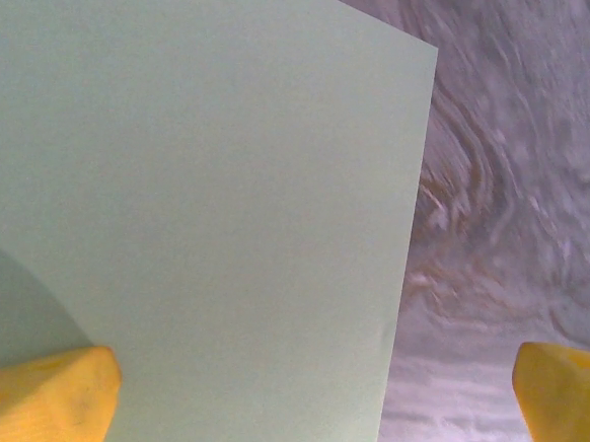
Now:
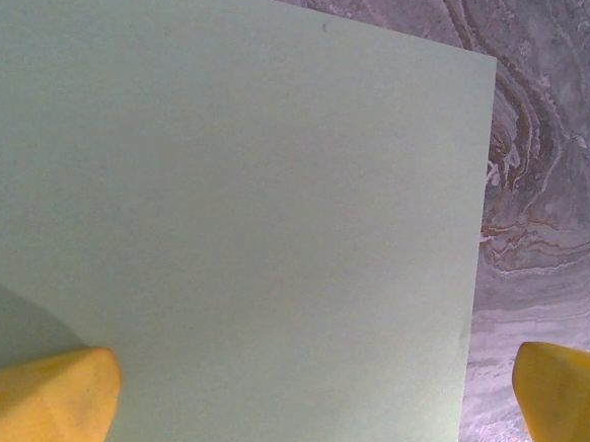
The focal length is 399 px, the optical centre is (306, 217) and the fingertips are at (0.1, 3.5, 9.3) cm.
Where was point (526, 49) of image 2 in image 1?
[484, 103]
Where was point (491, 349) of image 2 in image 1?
[423, 403]
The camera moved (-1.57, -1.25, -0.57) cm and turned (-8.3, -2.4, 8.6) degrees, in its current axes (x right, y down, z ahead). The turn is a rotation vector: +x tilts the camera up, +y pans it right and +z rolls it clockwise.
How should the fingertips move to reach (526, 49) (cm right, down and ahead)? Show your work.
Match in image 1: (484, 103)
Lens distortion: small
Corrected for the turn = (484, 103) rotated by (8.3, 2.4, -8.6) degrees = (491, 5)
Parallax in y = 5 − 49 = -44 px
Pixels from centre = 5 − 217 = -212 px
Depth = (focal length × move down − pixels from centre × move ahead) ÷ parallax = (399 × (-1.25) − (-212) × (-0.57)) ÷ (-44) = (-498.75 − 120.84) ÷ (-44) = -619.59 ÷ (-44) = 14.1 cm
Right of the camera = (x − centre x) × depth ÷ focal length = (526 − 306) × 14.1 ÷ 399 = 7.8 cm
Down from the camera = (y − centre y) × depth ÷ focal length = (49 − 217) × 14.1 ÷ 399 = -5.9 cm
From the fingertips = (right, down, depth) − fingertips = (7.8, -5.9, 14.1) − (0.1, 3.5, 9.3) = (7.7, -9.4, 4.8) cm
Would the fingertips close on that exact spot? no
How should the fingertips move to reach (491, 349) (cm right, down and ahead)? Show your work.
Match in image 1: (423, 403)
Lens distortion: small
Corrected for the turn = (423, 403) rotated by (8.3, 2.4, -8.6) degrees = (456, 319)
Parallax in x = 456 − 491 = -35 px
Pixels from centre = 456 − 306 = 150 px
Depth = (focal length × move right − pixels from centre × move ahead) ÷ parallax = (399 × (-1.57) − 150 × (-0.57)) ÷ (-35) = (-626.43 − (-85.5)) ÷ (-35) = -540.93 ÷ (-35) = 15.5 cm
Right of the camera = (x − centre x) × depth ÷ focal length = (491 − 306) × 15.5 ÷ 399 = 7.2 cm
Down from the camera = (y − centre y) × depth ÷ focal length = (349 − 217) × 15.5 ÷ 399 = 5.1 cm
From the fingertips = (right, down, depth) − fingertips = (7.2, 5.1, 15.5) − (0.1, 3.5, 9.3) = (7.1, 1.6, 6.2) cm
Would the fingertips close on that exact spot? no
